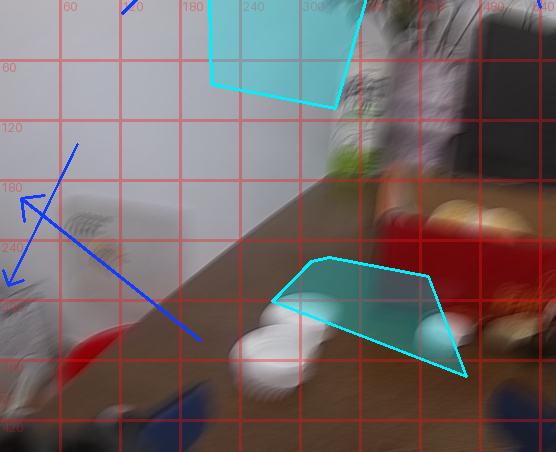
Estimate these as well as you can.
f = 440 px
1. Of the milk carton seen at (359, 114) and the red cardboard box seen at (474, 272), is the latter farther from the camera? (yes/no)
no
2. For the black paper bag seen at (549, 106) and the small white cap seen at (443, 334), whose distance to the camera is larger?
The black paper bag, I'd say.
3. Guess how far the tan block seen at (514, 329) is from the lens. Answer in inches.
Around 9.9 inches.
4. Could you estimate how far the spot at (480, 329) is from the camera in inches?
Its depth is about 11.1 inches.
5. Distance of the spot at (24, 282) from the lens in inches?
About 52.7 inches from the camera.
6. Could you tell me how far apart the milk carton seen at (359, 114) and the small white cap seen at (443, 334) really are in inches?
Looks like 20.8 inches.
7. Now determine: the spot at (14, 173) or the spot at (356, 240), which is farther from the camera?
The spot at (14, 173) is the more distant one.
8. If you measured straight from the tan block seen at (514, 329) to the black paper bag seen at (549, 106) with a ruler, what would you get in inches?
That's roughly 20.4 inches.
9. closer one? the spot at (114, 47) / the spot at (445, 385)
The spot at (445, 385) is nearer the lens.
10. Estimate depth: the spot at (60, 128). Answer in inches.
About 43.3 inches from the camera.
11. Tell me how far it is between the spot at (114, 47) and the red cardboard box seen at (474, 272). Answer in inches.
Approximately 39.4 inches.
